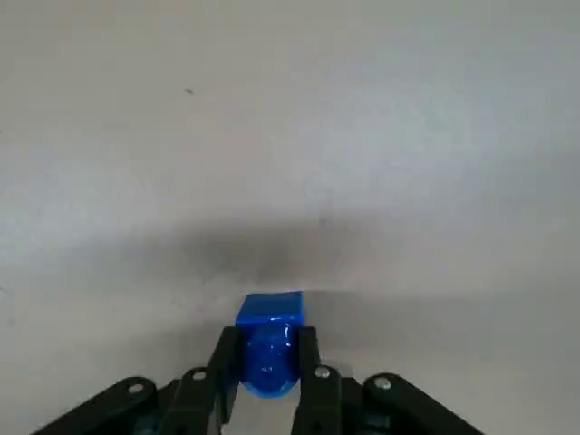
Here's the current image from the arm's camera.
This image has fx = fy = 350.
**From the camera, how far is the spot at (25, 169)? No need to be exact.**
8 in

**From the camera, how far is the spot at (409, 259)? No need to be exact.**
7 in

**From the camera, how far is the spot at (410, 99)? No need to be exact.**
7 in

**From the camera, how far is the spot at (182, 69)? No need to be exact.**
7 in

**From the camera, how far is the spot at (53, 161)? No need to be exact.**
8 in

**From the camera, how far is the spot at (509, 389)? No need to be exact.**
7 in

